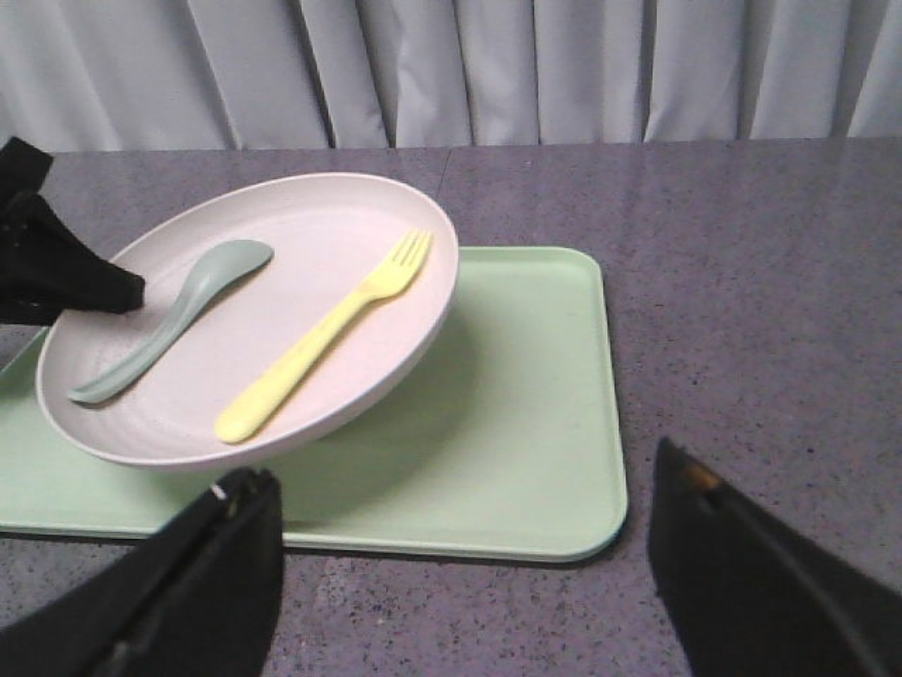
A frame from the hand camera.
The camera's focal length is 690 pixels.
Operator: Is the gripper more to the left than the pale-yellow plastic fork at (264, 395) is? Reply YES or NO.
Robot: NO
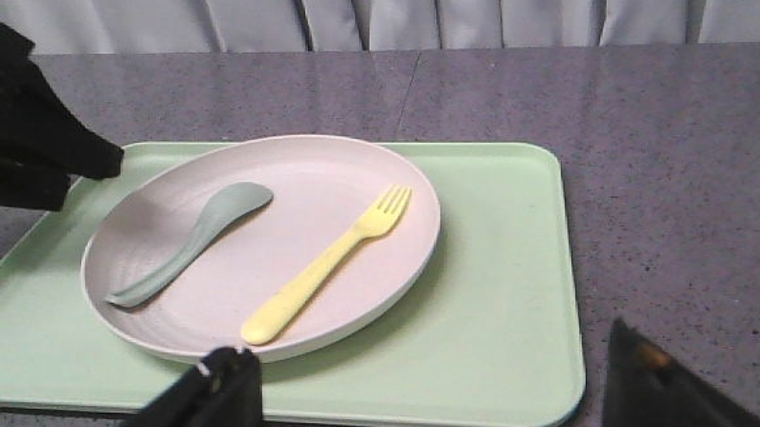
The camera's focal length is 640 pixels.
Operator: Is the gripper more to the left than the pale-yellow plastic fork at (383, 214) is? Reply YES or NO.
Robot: NO
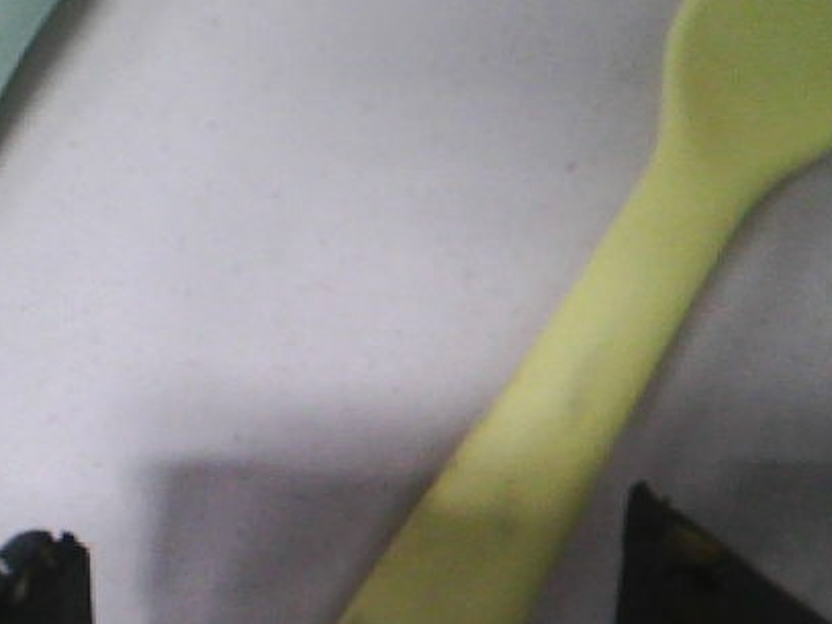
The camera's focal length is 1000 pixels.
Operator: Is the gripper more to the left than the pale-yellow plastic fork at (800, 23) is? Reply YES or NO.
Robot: YES
